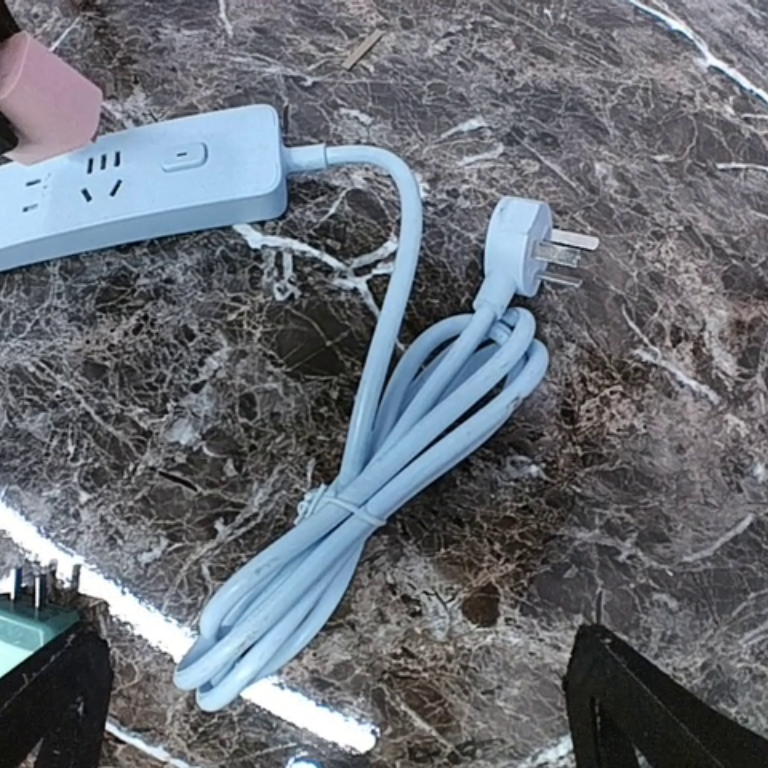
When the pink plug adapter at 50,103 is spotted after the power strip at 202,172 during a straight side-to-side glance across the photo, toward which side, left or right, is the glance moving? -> Left.
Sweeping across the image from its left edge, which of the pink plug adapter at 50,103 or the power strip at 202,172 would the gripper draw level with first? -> The pink plug adapter.
